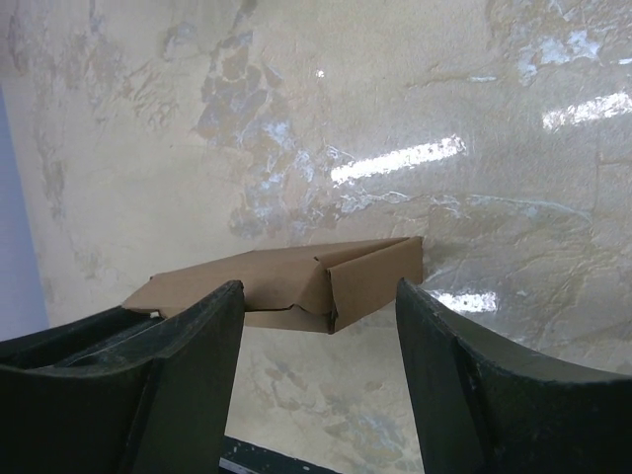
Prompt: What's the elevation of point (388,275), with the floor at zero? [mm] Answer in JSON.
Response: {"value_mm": 37}

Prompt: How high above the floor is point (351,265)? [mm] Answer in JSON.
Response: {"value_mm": 65}

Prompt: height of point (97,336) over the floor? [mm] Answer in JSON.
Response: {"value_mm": 115}

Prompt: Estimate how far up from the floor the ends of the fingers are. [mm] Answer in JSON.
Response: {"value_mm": 81}

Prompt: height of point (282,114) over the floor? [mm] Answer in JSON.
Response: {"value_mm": 0}

